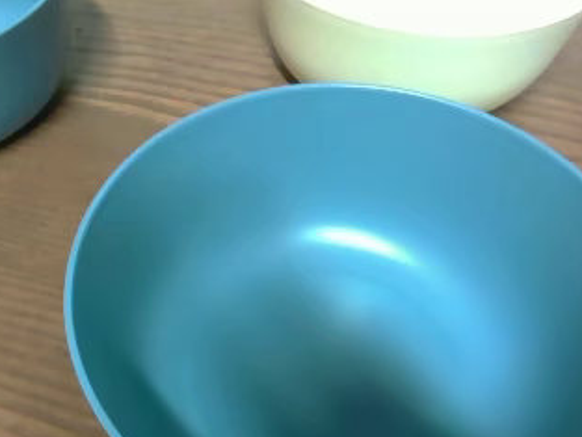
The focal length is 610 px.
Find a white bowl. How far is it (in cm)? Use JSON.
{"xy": [369, 43], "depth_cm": 24.9}
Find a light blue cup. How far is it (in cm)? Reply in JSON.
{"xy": [369, 328], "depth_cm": 23.0}
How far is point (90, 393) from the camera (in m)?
0.145
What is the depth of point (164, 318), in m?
0.219
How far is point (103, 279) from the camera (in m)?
0.186
